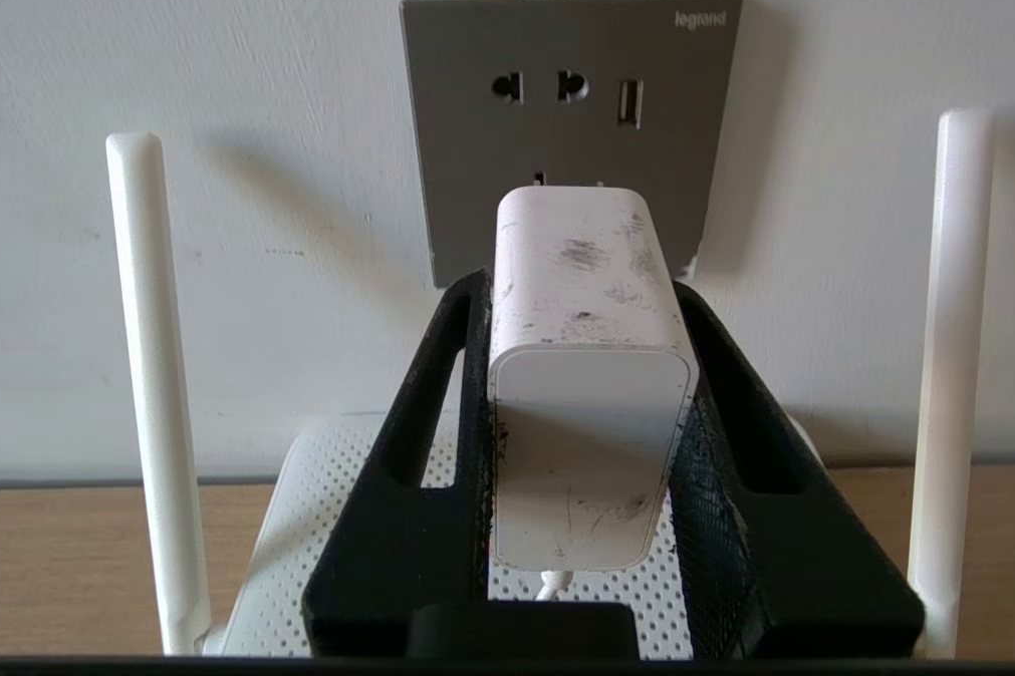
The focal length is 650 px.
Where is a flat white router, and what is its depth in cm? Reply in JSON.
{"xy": [295, 516], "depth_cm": 22.2}
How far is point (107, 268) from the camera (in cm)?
21.7
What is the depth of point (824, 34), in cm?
17.3
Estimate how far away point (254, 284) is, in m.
0.222
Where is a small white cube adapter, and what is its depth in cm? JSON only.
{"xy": [587, 395], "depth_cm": 9.7}
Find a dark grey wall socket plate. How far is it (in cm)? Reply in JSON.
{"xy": [571, 85], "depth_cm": 17.5}
